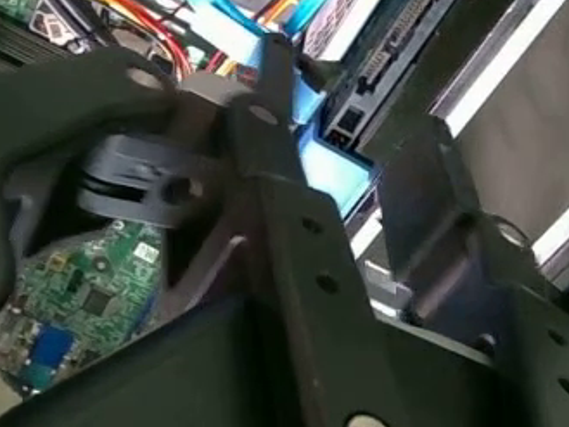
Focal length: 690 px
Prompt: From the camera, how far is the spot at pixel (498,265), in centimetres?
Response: Around 11.2 cm.

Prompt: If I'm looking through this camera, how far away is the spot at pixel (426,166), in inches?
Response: Around 5.6 in.

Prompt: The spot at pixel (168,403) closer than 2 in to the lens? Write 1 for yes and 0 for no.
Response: 0

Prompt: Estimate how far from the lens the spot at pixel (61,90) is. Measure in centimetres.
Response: Around 9.6 cm.

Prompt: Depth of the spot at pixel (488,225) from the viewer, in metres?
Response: Around 0.121 m.

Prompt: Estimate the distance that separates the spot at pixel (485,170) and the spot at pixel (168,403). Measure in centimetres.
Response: Around 25.6 cm.

